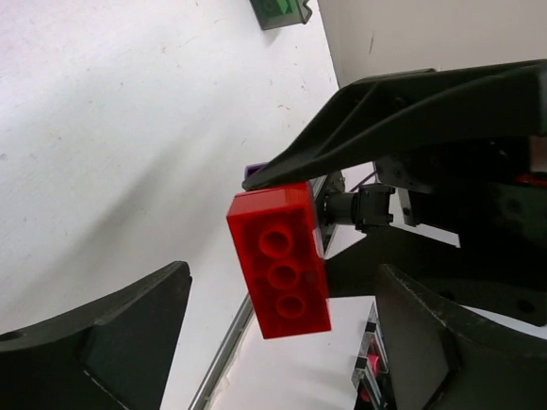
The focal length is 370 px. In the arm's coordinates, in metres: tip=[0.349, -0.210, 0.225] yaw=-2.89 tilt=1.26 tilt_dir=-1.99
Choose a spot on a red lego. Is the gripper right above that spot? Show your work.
Red lego: at (273, 221)
Spot straight below the gripper: (274, 270)
Offset right in the image ≈ -0.006 m
Offset up in the image ≈ 0.020 m
Image right, in the arm's axes = (cos(yaw), sin(yaw)) = (cos(-2.89), sin(-2.89)) = (-0.969, -0.249)
Image up, in the arm's axes = (-sin(yaw), cos(yaw)) = (0.249, -0.969)
Move = offset right · image right + offset up · image up = -0.006 · (-0.969, -0.249) + 0.020 · (0.249, -0.969) = (0.011, -0.018) m
Goal = tip + move = (0.349, -0.210) + (0.011, -0.018) = (0.360, -0.228) m
Distance to move = √(0.011² + (-0.018)²) = 0.021 m
Lined up (within 0.02 m)? 0.021 ≥ 0.02, so no
